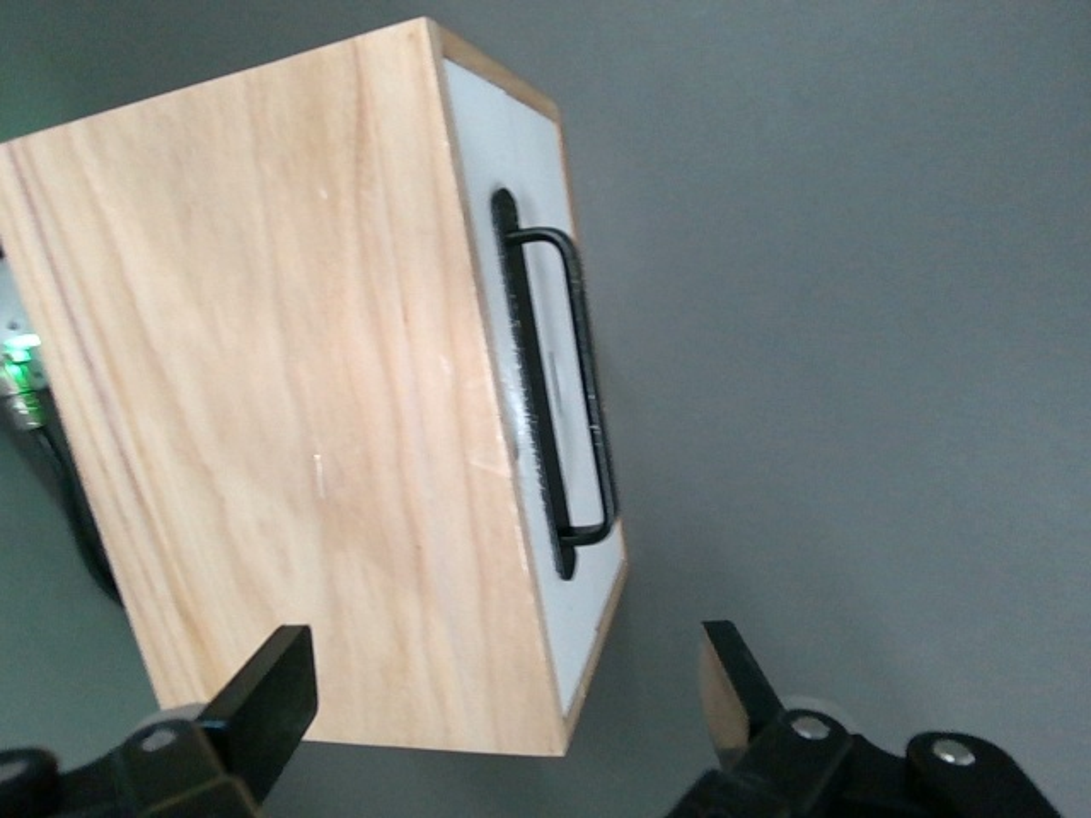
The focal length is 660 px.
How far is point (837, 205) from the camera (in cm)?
42.5
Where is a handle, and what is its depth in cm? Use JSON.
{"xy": [590, 385], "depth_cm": 33.1}
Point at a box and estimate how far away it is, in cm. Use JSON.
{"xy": [292, 443], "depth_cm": 32.6}
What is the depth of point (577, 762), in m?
0.592
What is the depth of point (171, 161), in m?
0.303
